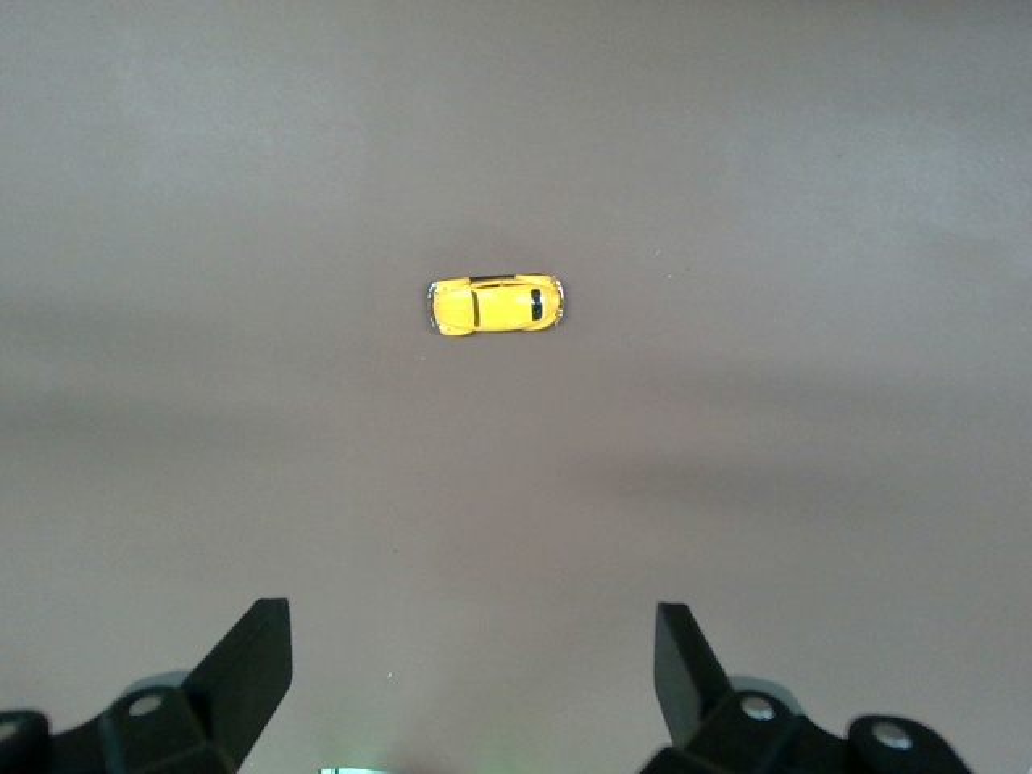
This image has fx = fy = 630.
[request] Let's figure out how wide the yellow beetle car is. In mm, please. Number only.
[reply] 47
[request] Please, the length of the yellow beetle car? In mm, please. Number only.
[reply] 112
